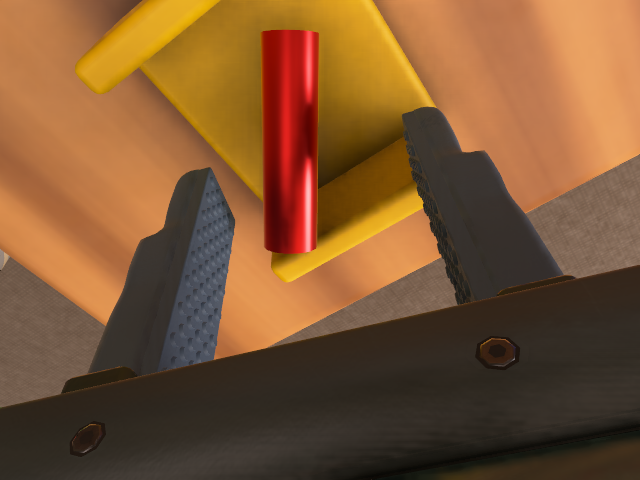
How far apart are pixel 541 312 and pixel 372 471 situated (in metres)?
0.027

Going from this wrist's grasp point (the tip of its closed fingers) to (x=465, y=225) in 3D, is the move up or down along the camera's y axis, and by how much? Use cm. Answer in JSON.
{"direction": "down", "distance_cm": 1.7}

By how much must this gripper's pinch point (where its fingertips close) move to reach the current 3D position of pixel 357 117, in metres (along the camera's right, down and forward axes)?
(0.014, -0.021, 0.023)

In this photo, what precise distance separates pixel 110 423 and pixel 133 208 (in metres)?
0.151

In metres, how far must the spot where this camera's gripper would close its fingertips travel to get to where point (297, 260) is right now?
0.033

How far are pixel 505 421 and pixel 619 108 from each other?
0.173 m

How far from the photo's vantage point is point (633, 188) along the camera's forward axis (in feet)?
3.561

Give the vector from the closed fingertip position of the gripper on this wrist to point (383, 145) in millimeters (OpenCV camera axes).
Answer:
(24, -12, 30)

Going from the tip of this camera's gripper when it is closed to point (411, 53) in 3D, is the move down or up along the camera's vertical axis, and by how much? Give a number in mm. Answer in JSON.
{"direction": "up", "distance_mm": 41}

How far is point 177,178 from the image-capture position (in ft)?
0.649

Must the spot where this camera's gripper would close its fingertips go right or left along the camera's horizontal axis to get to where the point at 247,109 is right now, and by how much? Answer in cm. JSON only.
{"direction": "left", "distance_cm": 2.2}

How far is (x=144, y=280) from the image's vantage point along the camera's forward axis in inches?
4.41

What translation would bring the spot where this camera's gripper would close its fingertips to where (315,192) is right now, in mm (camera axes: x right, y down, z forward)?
(1, 6, 0)

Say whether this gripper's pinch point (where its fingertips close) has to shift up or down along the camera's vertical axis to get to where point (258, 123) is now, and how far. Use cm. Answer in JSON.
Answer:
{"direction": "up", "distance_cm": 1.9}

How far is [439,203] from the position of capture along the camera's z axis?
10.6cm

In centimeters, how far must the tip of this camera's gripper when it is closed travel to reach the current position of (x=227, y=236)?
3.1

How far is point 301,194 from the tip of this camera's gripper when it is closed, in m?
0.009

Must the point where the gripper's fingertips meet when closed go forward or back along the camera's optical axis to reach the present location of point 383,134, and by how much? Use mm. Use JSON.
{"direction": "forward", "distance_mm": 27}

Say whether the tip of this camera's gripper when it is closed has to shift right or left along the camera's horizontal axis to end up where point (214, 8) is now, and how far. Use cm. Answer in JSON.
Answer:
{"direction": "left", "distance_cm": 2.9}

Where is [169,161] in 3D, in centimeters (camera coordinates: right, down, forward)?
(-5.5, -2.9, 19.4)
